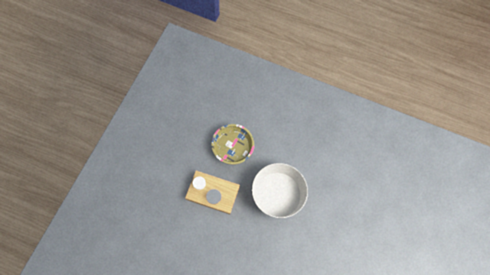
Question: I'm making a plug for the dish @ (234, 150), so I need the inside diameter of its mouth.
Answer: 4 inches

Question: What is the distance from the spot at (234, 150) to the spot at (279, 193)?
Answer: 6 inches

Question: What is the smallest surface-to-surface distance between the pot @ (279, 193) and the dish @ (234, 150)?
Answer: 2 inches

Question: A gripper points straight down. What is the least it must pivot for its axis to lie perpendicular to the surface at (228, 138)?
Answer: 0 deg

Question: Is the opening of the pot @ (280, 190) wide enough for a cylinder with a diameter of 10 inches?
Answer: no

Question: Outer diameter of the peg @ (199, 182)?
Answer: 1 inch

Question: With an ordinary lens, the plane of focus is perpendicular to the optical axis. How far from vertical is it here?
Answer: 69 deg

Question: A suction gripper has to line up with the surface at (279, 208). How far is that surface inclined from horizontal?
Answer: 0 deg

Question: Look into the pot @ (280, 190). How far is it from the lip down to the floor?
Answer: 2 inches

